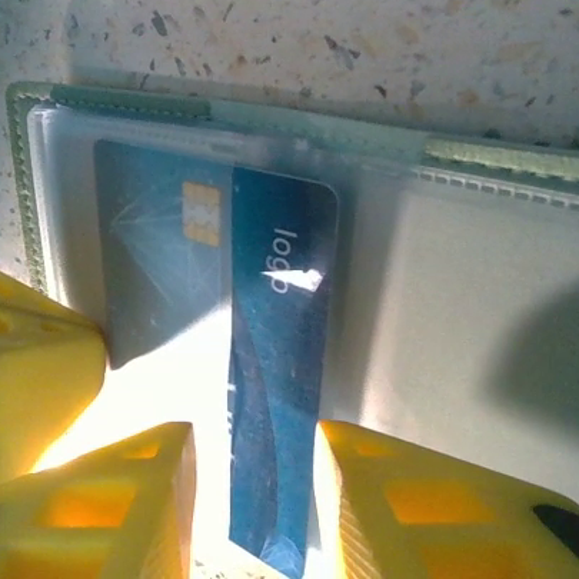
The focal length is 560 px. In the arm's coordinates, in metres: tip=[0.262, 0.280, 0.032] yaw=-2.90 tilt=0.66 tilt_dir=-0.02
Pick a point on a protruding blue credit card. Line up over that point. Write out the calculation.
Protruding blue credit card: at (280, 323)
Where the gripper would land: (296, 412)
Error right in the picture ≈ -0.003 m
Error up in the picture ≈ 0.017 m
Picture right, in the arm's axes = (cos(yaw), sin(yaw)) = (cos(-2.90), sin(-2.90)) = (-0.971, -0.239)
Picture up, in the arm's axes = (-sin(yaw), cos(yaw)) = (0.239, -0.971)
Move = error right · picture right + error up · picture up = -0.003 · (-0.971, -0.239) + 0.017 · (0.239, -0.971) = (0.007, -0.016) m
Target = tip + move = (0.262, 0.280) + (0.007, -0.016) = (0.269, 0.264) m
Length of the move = √(0.007² + (-0.016)²) = 0.017 m
Lined up before moving (within 0.02 m)? 0.017 < 0.02, so yes
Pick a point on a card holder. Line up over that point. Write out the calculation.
Card holder: at (502, 295)
Where the gripper would land: (296, 412)
Error right in the picture ≈ 0.032 m
Error up in the picture ≈ 0.030 m
Picture right, in the arm's axes = (cos(yaw), sin(yaw)) = (cos(-2.90), sin(-2.90)) = (-0.971, -0.239)
Picture up, in the arm's axes = (-sin(yaw), cos(yaw)) = (0.239, -0.971)
Move = error right · picture right + error up · picture up = 0.032 · (-0.971, -0.239) + 0.030 · (0.239, -0.971) = (-0.024, -0.037) m
Target = tip + move = (0.262, 0.280) + (-0.024, -0.037) = (0.238, 0.243) m
Length of the move = √((-0.024)² + (-0.037)²) = 0.044 m
Lined up before moving (within 0.02 m)? 0.044 ≥ 0.02, so no
